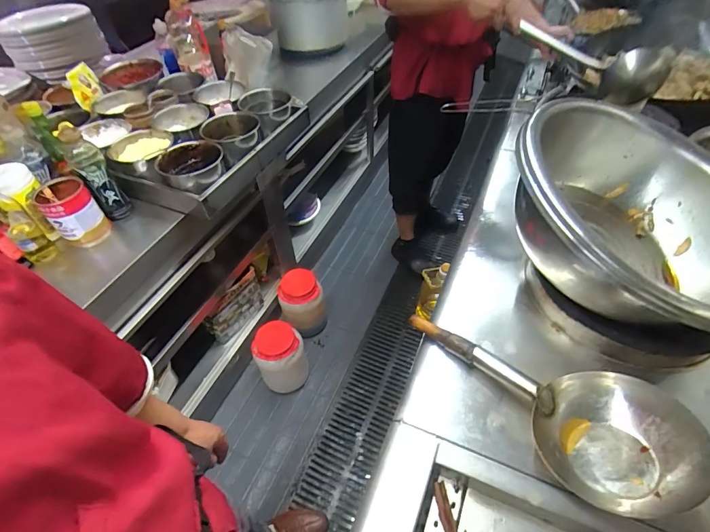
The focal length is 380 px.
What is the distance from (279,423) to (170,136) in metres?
1.039

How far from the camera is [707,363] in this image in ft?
2.147

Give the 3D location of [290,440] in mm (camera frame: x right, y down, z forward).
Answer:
(-235, 632, 1392)

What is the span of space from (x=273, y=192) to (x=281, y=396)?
784 mm

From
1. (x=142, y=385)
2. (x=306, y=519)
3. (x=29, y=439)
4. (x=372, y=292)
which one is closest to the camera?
(x=29, y=439)

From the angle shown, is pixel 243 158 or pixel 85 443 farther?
pixel 243 158

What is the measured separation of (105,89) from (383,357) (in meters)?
1.416

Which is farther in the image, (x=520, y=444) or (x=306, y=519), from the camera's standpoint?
(x=306, y=519)

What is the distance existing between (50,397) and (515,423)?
0.600 m

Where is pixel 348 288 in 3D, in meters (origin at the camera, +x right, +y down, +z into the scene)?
(-0.032, 0.111, 1.925)

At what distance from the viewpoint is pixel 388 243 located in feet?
6.564

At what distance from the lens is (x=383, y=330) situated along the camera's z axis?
173.7 centimetres

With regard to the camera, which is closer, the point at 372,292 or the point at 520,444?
the point at 520,444

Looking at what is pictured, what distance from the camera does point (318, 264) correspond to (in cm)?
197.8

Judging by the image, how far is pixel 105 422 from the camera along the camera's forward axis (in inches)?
10.42

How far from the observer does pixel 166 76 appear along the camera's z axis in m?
1.363

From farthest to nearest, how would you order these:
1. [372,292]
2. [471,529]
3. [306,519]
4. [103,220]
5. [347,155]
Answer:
1. [347,155]
2. [372,292]
3. [306,519]
4. [103,220]
5. [471,529]

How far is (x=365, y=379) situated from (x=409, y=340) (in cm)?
26.8

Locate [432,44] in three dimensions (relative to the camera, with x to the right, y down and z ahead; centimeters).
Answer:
(28.0, -79.7, 138.0)

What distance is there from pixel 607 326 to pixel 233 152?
0.961 meters

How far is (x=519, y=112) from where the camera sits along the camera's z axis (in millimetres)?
1445

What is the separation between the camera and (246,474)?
131.4 centimetres

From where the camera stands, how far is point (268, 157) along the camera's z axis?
1.171 metres
